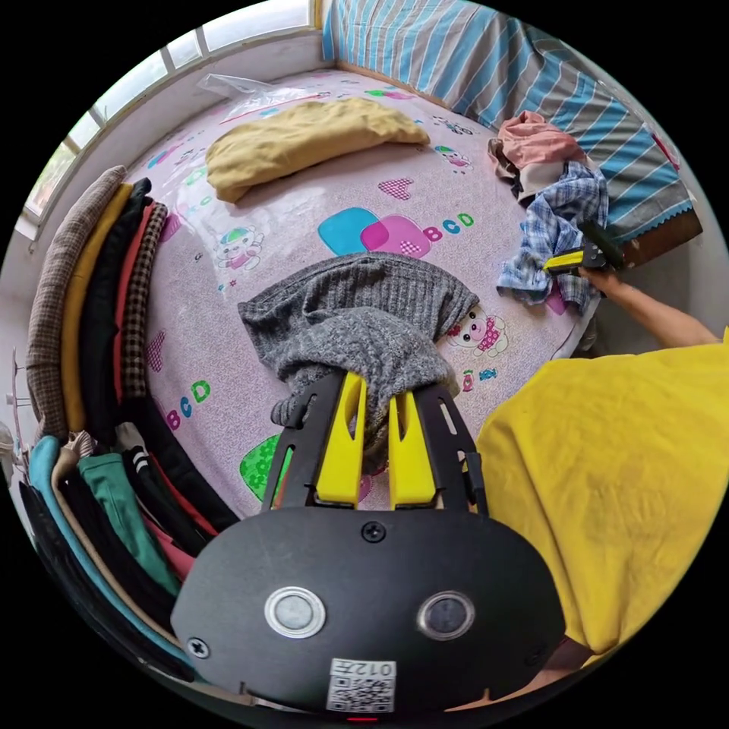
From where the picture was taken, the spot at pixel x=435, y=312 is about 35.8cm away.
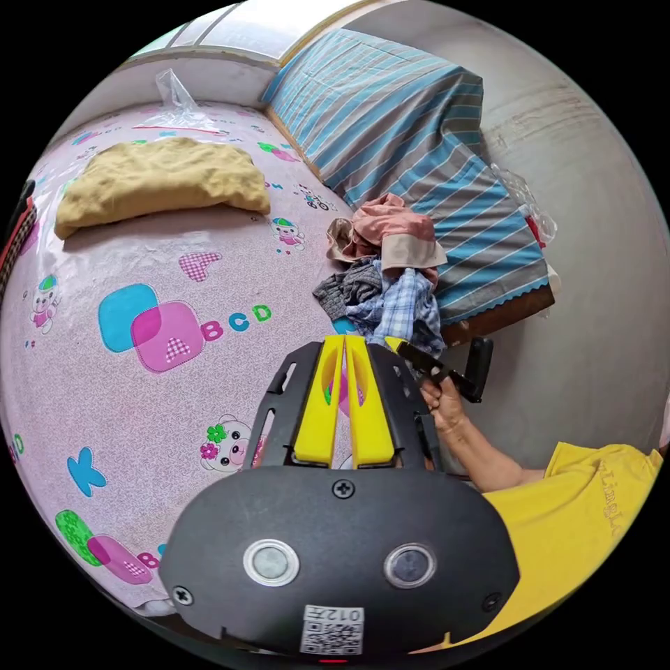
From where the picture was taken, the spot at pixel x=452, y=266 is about 76.1cm away.
